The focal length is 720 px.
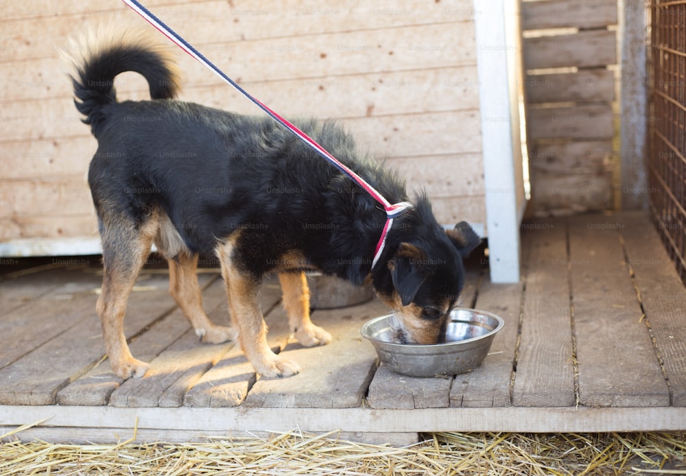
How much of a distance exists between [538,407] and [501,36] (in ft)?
7.44

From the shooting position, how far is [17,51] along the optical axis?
15.5 feet

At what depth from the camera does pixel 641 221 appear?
18.8 feet

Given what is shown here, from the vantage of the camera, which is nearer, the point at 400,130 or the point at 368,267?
the point at 368,267

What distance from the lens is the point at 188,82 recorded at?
4.62 m

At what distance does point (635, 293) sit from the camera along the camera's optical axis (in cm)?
403

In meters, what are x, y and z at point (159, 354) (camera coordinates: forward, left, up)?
(3.68, 0.94, -0.60)

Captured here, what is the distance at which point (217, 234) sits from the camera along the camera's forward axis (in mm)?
3312

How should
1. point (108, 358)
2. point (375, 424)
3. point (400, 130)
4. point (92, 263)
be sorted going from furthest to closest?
point (92, 263) → point (400, 130) → point (108, 358) → point (375, 424)

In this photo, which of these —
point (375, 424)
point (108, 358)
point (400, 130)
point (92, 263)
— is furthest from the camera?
point (92, 263)

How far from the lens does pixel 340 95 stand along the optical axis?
4.46 m

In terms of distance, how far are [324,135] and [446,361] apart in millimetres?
1150

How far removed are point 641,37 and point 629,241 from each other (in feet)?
5.85

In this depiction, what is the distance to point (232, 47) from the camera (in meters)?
4.52

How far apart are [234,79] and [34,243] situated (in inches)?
72.0

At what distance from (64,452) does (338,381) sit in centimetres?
124

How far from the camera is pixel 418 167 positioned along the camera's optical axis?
449cm

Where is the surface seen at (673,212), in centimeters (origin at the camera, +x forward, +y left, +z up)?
(467, -216, 17)

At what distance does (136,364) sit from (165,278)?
1972mm

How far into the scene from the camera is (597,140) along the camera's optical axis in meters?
6.01

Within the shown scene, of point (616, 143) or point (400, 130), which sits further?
point (616, 143)

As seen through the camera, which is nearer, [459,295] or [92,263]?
[459,295]

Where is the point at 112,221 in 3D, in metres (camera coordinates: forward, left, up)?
(3.37, 1.08, 0.08)
